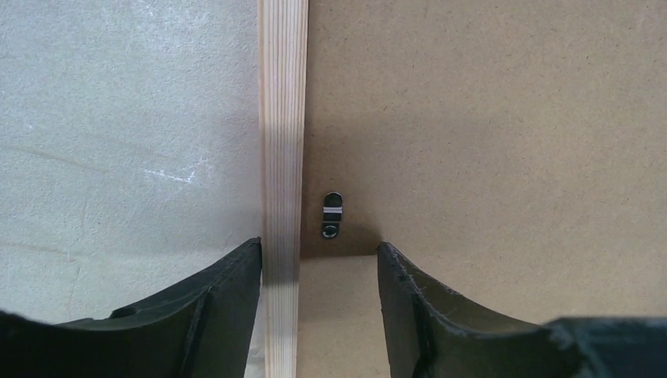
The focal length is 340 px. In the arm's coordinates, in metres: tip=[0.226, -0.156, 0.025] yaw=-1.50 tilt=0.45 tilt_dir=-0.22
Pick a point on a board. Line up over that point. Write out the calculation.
Board: at (488, 118)
Where the gripper would land: (320, 244)
Error right in the image: about 0.068 m
Error up in the image: about 0.055 m
Image right, in the arm's axes = (cos(yaw), sin(yaw)) = (cos(-1.50), sin(-1.50)) = (0.071, -0.997)
Image up, in the arm's axes = (-sin(yaw), cos(yaw)) = (0.997, 0.071)
Move = error right * image right + error up * image up = 0.068 * (0.071, -0.997) + 0.055 * (0.997, 0.071) = (0.060, -0.064) m
Goal = tip + move = (0.226, -0.156) + (0.060, -0.064) = (0.286, -0.220) m
Distance to move = sqrt(0.060^2 + (-0.064)^2) = 0.088 m
Lined up before the move (within 0.02 m)? 0.088 >= 0.02, so no
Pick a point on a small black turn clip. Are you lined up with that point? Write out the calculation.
Small black turn clip: at (333, 214)
Where the gripper would land: (320, 244)
Error right in the image: about 0.005 m
Error up in the image: about 0.016 m
Image right, in the arm's axes = (cos(yaw), sin(yaw)) = (cos(-1.50), sin(-1.50)) = (0.071, -0.997)
Image up, in the arm's axes = (-sin(yaw), cos(yaw)) = (0.997, 0.071)
Move = error right * image right + error up * image up = 0.005 * (0.071, -0.997) + 0.016 * (0.997, 0.071) = (0.016, -0.004) m
Goal = tip + move = (0.226, -0.156) + (0.016, -0.004) = (0.242, -0.160) m
Distance to move = sqrt(0.016^2 + (-0.004)^2) = 0.016 m
Lined up (within 0.02 m)? 0.016 < 0.02, so yes
